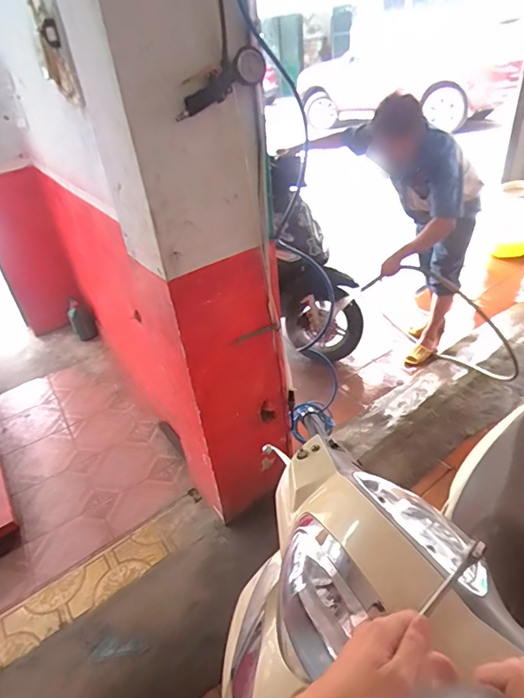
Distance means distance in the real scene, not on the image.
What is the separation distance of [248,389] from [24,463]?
1.258 m

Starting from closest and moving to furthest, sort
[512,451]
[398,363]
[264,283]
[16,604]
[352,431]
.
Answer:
[512,451]
[264,283]
[16,604]
[352,431]
[398,363]

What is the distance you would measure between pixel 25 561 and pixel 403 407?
1.739 m

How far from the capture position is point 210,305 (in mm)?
1235

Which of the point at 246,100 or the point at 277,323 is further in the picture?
the point at 277,323

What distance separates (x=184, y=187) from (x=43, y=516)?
1.522 metres

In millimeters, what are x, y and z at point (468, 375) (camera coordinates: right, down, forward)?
(1033, 133, 2223)

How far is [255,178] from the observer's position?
1150 mm

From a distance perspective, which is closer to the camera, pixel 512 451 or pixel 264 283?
pixel 512 451

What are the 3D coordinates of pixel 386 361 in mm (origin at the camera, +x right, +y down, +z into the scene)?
(688, 71, 2453)

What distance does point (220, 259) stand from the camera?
1.183 meters

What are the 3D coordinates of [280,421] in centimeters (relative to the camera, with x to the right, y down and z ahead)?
(6.5, 26.2, 160.8)

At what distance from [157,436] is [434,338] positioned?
1.626 meters

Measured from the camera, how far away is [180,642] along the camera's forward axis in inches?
55.77

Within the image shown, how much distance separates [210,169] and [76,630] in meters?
1.477

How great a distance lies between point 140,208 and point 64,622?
1.362 m

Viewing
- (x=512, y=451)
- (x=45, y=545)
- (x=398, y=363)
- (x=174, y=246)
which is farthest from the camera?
(x=398, y=363)

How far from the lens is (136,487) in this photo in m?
1.921

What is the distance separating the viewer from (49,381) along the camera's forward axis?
2.614m

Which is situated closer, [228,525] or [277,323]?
[277,323]

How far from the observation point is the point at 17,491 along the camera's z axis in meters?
1.954

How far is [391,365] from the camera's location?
246.7cm

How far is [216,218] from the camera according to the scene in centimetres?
114.7
